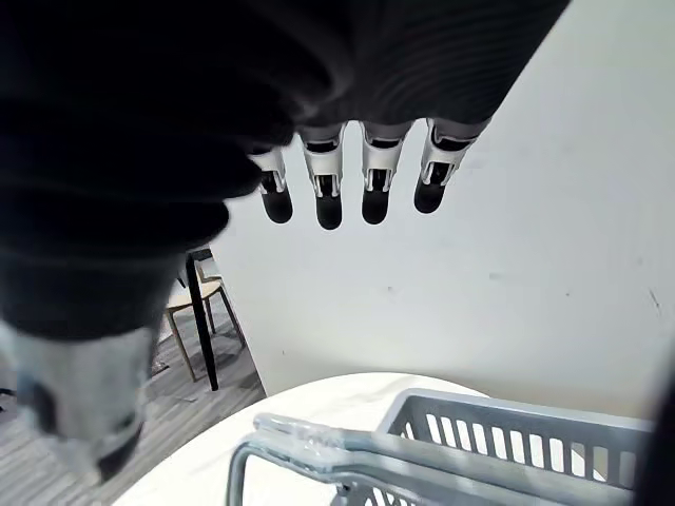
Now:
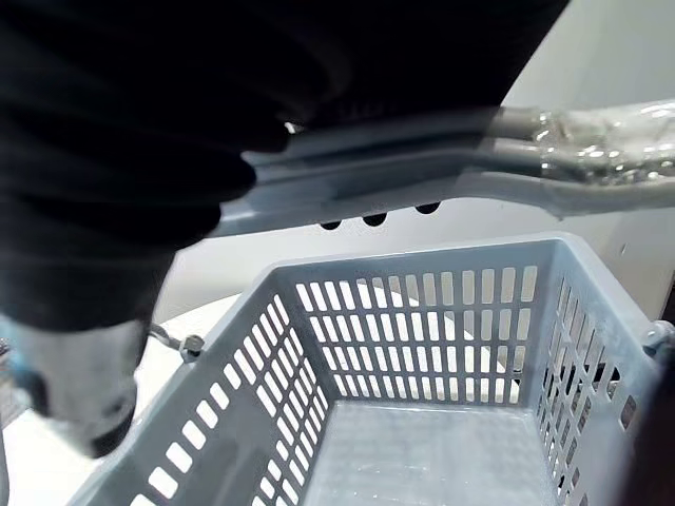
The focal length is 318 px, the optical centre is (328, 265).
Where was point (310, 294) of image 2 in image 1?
[440, 427]
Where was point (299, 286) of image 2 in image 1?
[429, 416]
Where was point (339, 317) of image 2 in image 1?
[465, 457]
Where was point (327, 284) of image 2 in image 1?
[459, 422]
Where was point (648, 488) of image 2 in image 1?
out of view
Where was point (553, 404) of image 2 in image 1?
out of view
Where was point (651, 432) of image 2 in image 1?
out of view
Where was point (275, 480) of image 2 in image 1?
out of view
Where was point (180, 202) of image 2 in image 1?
on the gripper
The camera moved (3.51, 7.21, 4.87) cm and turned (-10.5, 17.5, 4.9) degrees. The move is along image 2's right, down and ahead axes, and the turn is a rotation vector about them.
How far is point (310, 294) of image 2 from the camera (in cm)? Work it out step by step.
Same point in image 1: (440, 427)
Lens distortion: small
With the camera's turn undone = (440, 427) rotated by (10.5, -17.5, -4.9) degrees = (344, 347)
Disparity in y = 347 − 294 = 53 px
Pixels from centre = 347 − 265 = 82 px
Depth = (focal length × move down − pixels from centre × move ahead) ÷ disparity = (318 × 7.21 − 82 × 4.87) ÷ 53 = (2292.78 − 399.34) ÷ 53 = 1893.44 ÷ 53 = 35.7 cm
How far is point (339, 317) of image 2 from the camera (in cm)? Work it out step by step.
Same point in image 1: (465, 457)
Lens distortion: small
With the camera's turn undone = (465, 457) rotated by (10.5, -17.5, -4.9) degrees = (365, 367)
Disparity in y = 367 − 317 = 50 px
Pixels from centre = 367 − 265 = 102 px
Depth = (focal length × move down − pixels from centre × move ahead) ÷ disparity = (318 × 7.21 − 102 × 4.87) ÷ 50 = (2292.78 − 496.74) ÷ 50 = 1796.04 ÷ 50 = 35.9 cm
